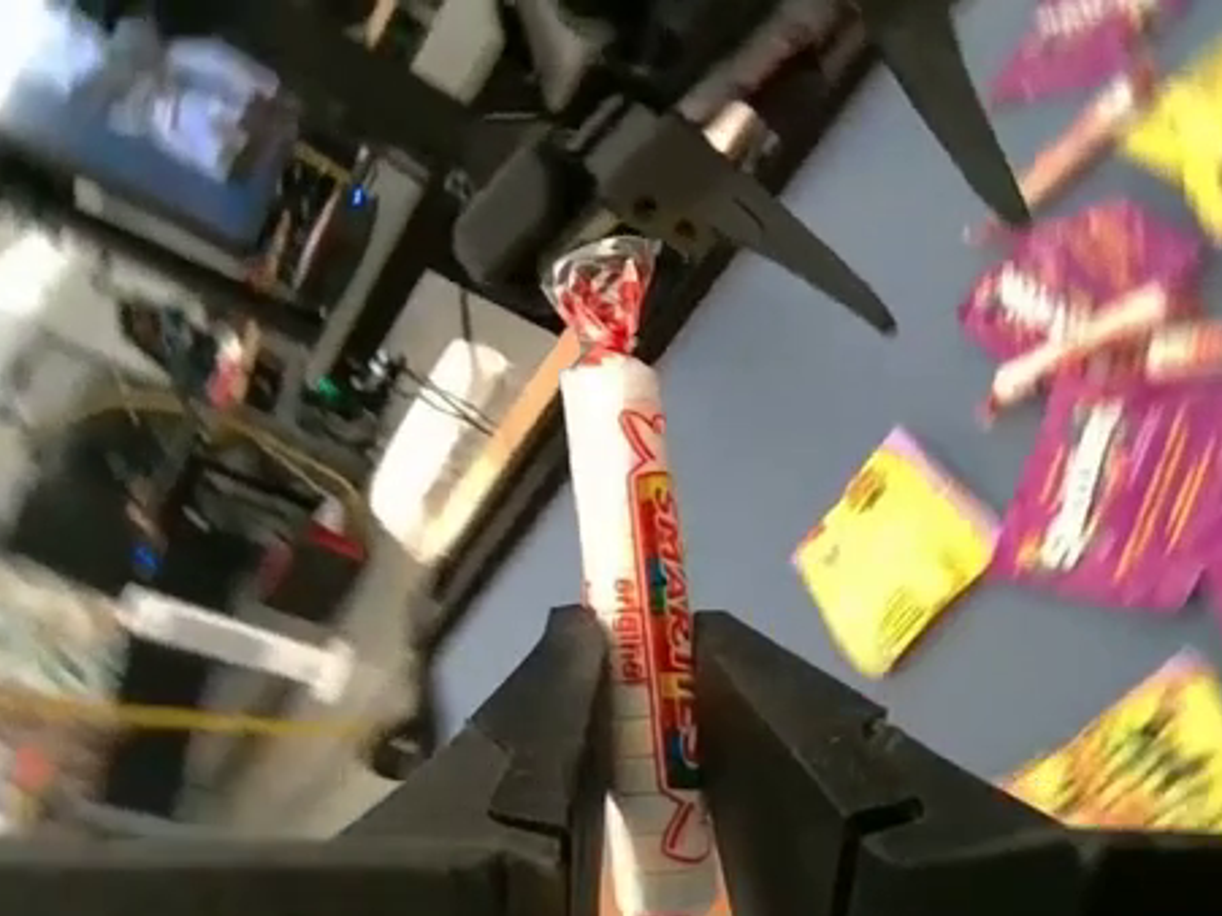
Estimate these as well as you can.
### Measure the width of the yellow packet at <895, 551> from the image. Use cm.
roughly 7.9 cm

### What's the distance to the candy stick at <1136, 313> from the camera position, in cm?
roughly 30.3 cm

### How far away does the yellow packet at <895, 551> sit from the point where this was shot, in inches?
roughly 14.0 in

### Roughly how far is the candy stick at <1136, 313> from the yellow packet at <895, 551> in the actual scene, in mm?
roughly 120 mm

